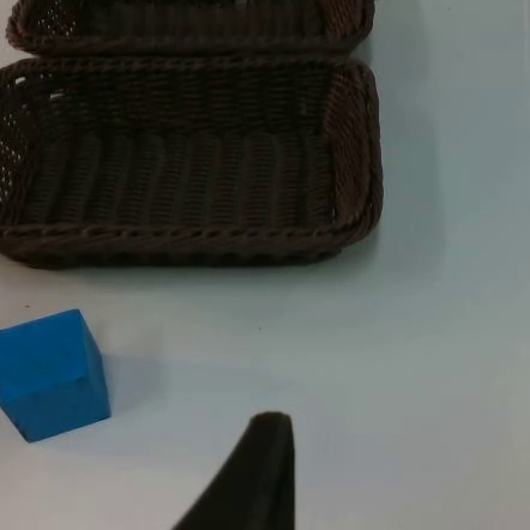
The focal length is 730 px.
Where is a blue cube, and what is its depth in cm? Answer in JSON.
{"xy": [50, 377], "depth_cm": 40.4}
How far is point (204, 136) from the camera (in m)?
0.589
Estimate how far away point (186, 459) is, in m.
0.421
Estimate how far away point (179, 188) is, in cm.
55.1
